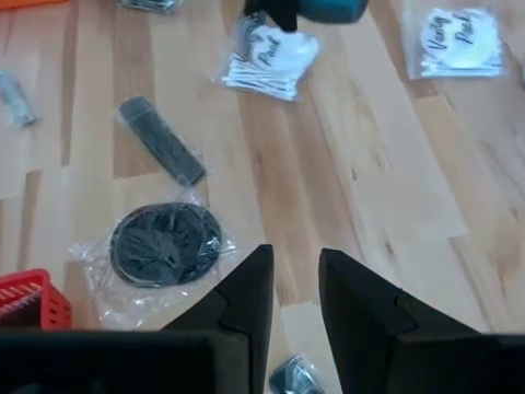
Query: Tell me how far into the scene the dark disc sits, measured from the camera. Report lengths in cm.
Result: approximately 30.8cm
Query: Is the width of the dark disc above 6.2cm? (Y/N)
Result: Y
